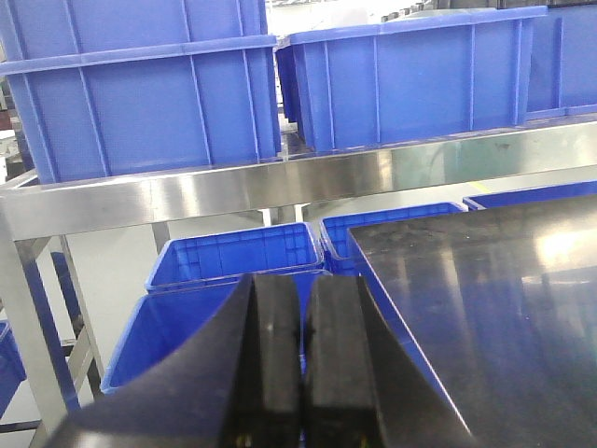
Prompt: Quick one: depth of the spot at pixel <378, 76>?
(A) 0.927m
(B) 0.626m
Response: (B)

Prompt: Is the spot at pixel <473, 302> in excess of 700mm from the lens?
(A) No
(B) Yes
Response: (A)

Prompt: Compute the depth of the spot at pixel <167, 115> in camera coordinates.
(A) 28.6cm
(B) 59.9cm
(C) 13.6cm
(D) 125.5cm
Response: (B)

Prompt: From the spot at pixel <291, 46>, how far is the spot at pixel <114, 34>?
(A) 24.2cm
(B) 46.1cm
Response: (A)

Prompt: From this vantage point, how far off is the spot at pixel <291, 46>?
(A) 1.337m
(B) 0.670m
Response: (B)

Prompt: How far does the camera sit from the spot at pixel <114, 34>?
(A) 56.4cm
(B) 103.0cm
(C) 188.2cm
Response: (A)

